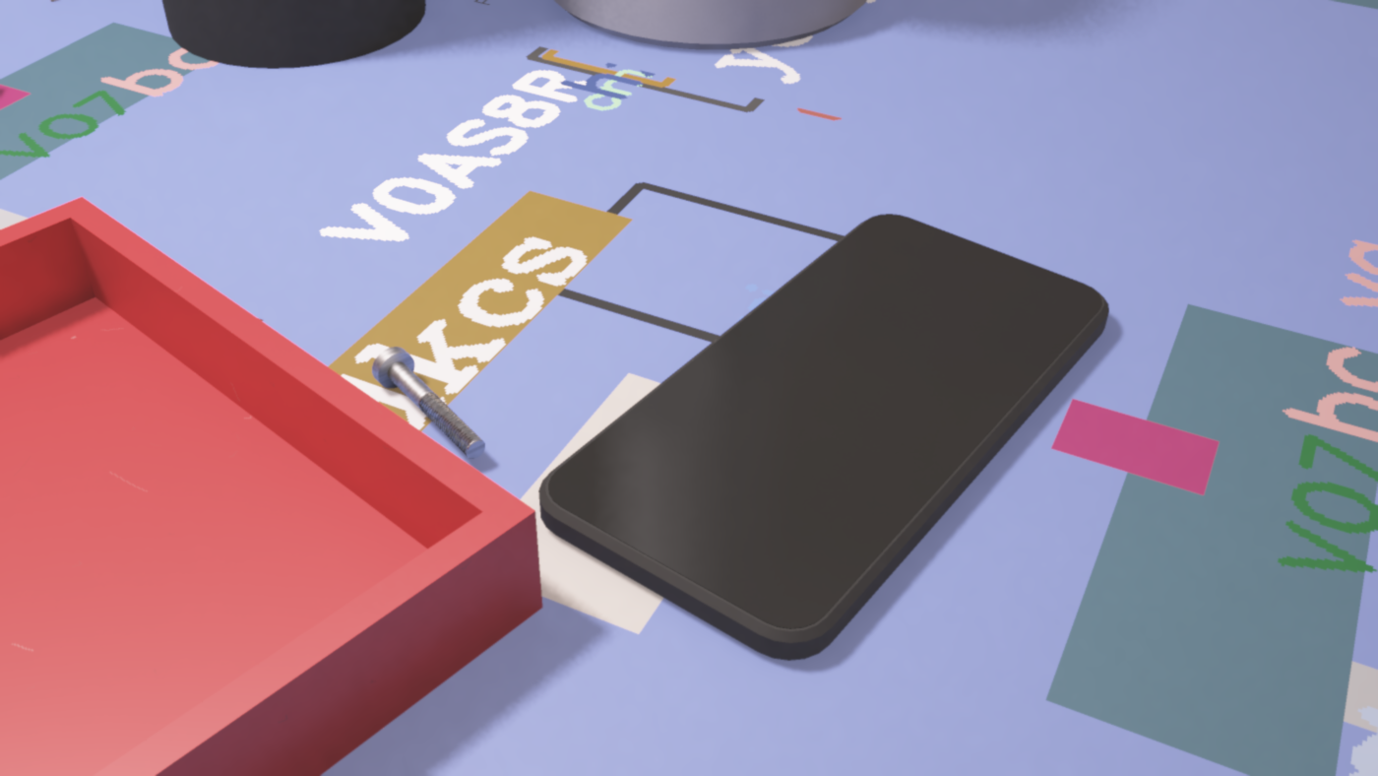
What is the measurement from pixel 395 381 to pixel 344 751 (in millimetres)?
99

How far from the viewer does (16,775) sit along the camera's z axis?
0.761ft

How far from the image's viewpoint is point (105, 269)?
32.6 cm

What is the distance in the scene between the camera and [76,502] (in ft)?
0.931

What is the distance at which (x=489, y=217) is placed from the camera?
0.378 m

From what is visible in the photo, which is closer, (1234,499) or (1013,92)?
(1234,499)

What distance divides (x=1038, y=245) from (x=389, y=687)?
0.217 meters

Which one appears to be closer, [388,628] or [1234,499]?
[388,628]

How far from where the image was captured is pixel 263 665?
0.222 metres

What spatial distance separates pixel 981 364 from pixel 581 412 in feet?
0.305

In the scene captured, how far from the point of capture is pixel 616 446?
11.50 inches

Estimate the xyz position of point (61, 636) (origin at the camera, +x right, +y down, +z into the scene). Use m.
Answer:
(-0.117, 0.046, 0.256)

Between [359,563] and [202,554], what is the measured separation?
0.032 m

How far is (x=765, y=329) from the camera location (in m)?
0.326

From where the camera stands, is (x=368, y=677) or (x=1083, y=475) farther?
(x=1083, y=475)

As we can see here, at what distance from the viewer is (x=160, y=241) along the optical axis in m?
0.366

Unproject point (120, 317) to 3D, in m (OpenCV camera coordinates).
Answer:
(-0.139, -0.017, 0.334)

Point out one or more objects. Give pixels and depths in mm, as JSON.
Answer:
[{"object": "bolt", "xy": [403, 376], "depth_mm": 312}]
